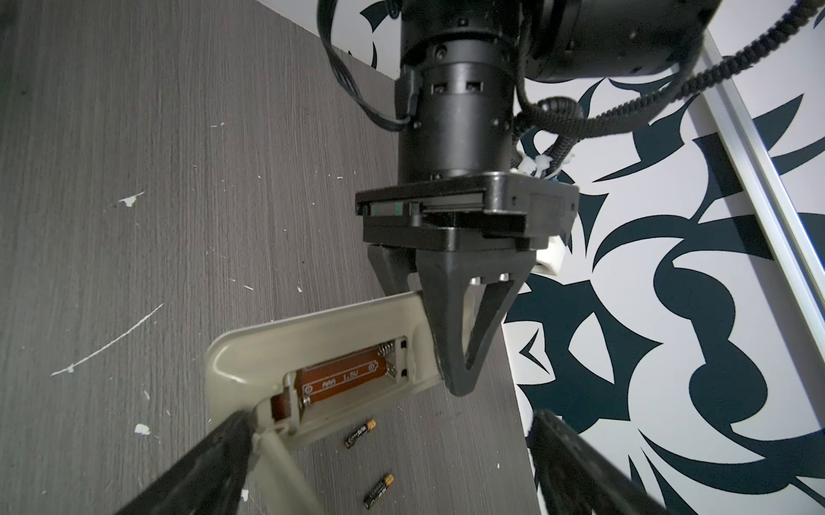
How deep is the battery near (x=356, y=435) relative to the fingertips, in the gripper's pointing direction?
[A] 0.10m
[B] 0.26m
[C] 0.16m
[D] 0.06m
C
Do I correct left or right to get aligned with the battery near (x=356, y=435)?
[A] left
[B] right
A
I'd like to know the vertical offset, gripper frame, from my fingers' line to the battery near (x=356, y=435).
[A] down: 0.24m
[B] up: 0.24m
A
